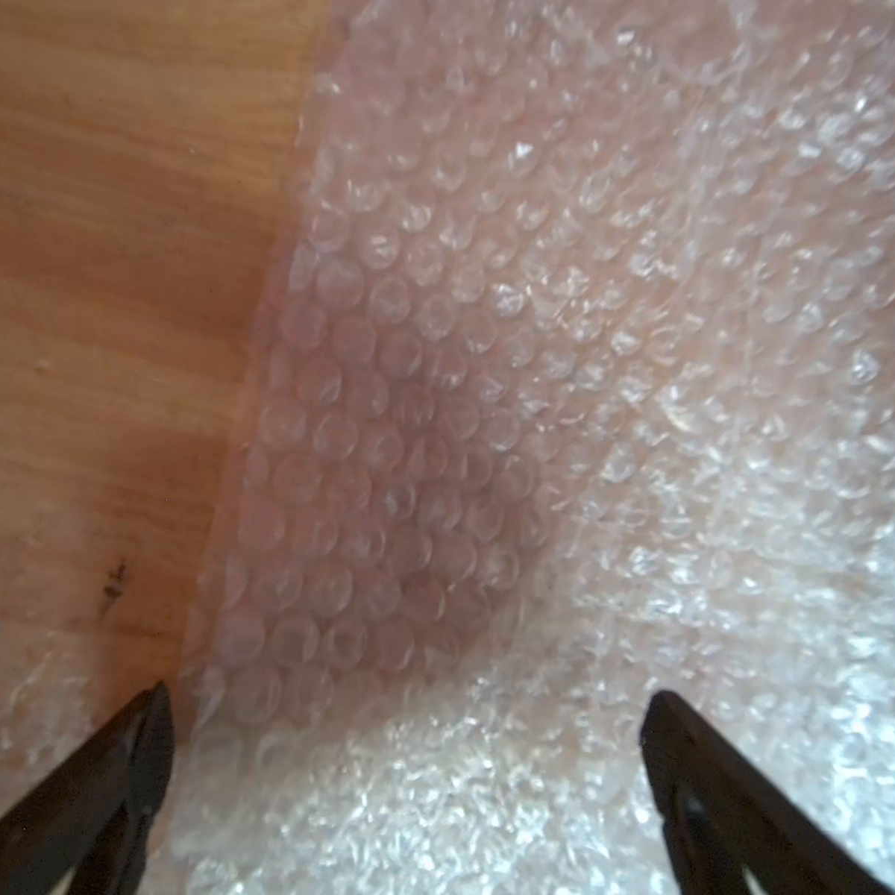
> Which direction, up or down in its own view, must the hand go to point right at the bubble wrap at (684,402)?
Up, as the camera sees it.
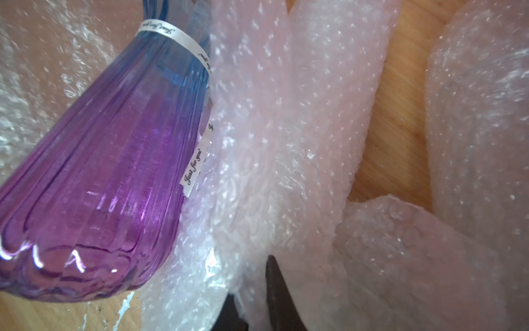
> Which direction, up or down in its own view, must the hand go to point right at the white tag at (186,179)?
Up, as the camera sees it.
